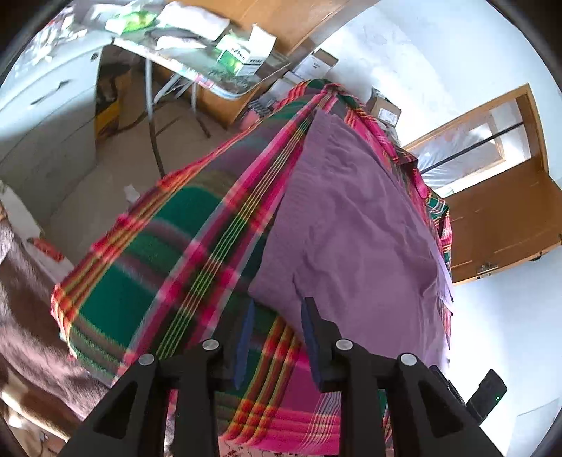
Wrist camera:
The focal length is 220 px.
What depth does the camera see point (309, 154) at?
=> approx. 0.220 metres
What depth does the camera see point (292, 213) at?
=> approx. 0.172 metres
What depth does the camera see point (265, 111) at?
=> approx. 1.030 metres
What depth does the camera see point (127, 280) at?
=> approx. 0.097 metres
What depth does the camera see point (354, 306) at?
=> approx. 0.184 metres
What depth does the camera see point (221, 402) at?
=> approx. 0.104 metres
